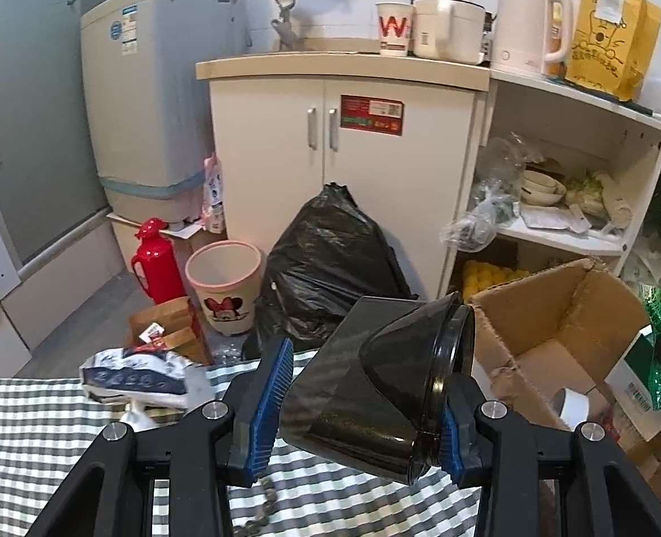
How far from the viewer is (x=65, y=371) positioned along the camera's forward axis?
0.906 meters

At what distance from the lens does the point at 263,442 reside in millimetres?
79

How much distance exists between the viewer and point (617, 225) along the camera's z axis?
0.675 metres

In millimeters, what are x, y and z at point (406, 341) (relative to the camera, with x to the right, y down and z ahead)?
(21, 20, 94)

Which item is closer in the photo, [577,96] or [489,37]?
[577,96]

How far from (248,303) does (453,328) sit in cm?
95.0

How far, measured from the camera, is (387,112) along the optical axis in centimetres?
69.7

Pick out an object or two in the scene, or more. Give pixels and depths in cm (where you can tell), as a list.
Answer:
- black cup (383, 389): 9.1 cm
- checked table (56, 412)
- blue packet (141, 378): 26.1 cm

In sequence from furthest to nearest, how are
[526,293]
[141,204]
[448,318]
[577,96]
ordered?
[141,204]
[577,96]
[526,293]
[448,318]

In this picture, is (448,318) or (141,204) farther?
(141,204)

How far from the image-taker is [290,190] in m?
0.911

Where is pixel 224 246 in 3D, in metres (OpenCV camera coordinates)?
(-0.342, -0.069, 1.086)

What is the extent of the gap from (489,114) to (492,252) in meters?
0.597

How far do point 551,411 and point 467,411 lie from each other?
0.188 m

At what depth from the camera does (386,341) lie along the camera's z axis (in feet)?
0.323

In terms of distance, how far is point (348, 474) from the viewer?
26.9cm

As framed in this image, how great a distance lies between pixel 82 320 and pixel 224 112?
3.149ft

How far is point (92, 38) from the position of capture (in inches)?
28.79
